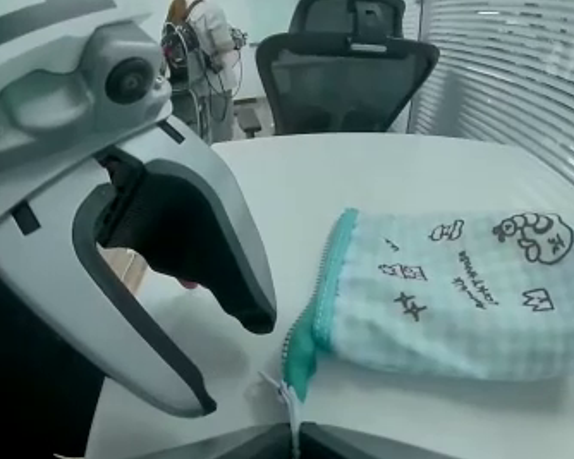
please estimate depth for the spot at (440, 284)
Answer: About 133 mm from the camera.
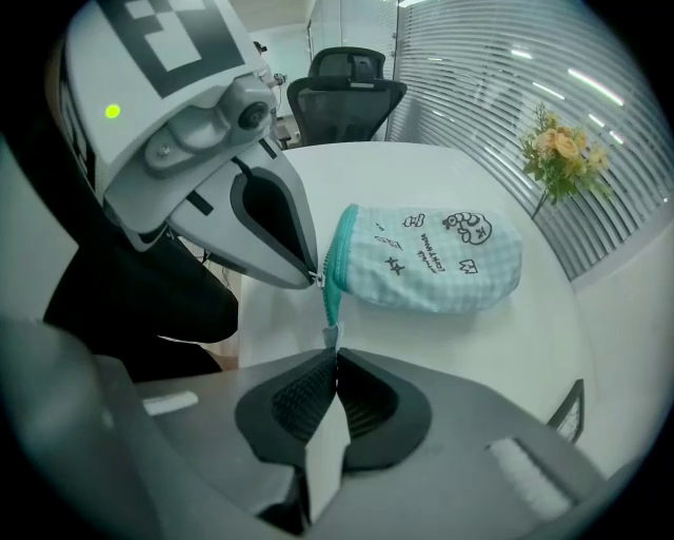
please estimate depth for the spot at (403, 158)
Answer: About 322 mm from the camera.
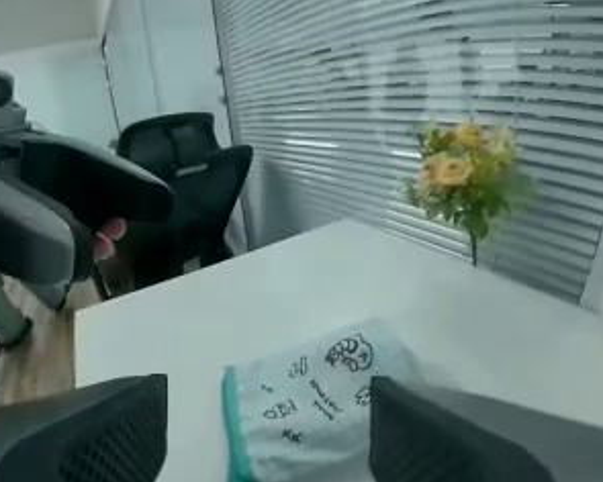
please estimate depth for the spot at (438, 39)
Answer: About 448 mm from the camera.
